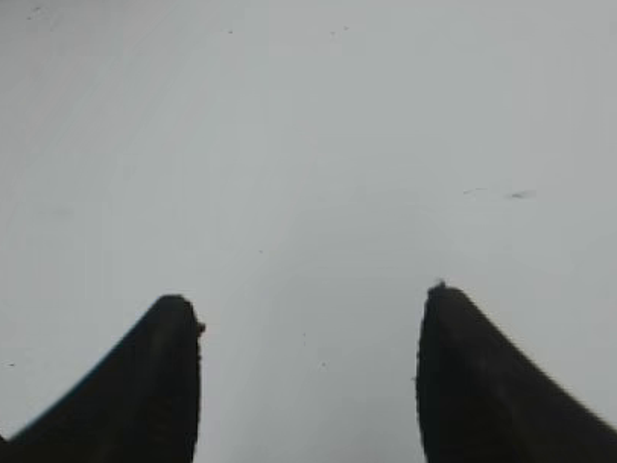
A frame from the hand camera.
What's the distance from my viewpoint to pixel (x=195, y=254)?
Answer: 14.2in
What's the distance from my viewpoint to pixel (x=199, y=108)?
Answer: 15.8in
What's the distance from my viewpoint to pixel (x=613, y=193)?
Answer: 15.7in
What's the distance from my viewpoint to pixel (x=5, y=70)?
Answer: 15.8in
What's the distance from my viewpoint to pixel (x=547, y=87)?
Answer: 17.0in
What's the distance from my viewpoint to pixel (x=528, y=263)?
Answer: 14.8in
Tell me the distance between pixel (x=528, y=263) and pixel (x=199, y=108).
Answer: 7.5in
